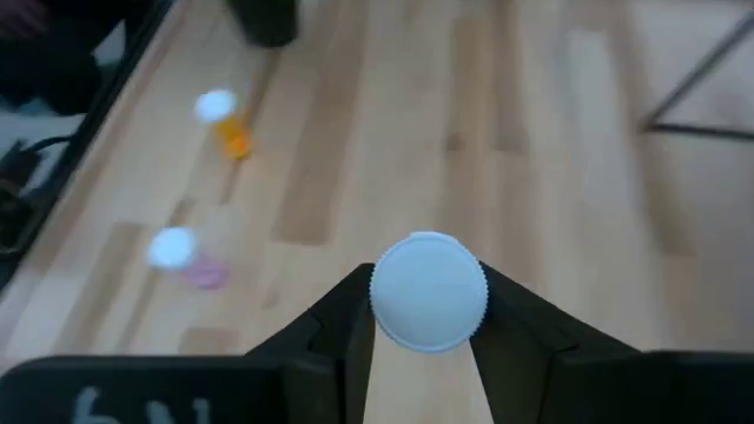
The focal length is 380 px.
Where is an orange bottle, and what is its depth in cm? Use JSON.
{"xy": [216, 104], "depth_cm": 29.3}
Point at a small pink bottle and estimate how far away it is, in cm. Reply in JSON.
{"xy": [177, 254], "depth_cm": 23.6}
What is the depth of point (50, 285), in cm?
28.6
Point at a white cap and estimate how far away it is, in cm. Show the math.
Location: (428, 286)
Edge pixels: (387, 252), (470, 335)
Span in pixels = √((470 − 387)² + (335 − 252)²) = 117 px
Real span ≈ 2.5 cm
Depth = focal length × real span / span in pixels = 380 × 2.5 / 117 = 8.1 cm
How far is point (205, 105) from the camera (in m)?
0.292
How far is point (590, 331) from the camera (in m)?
0.066
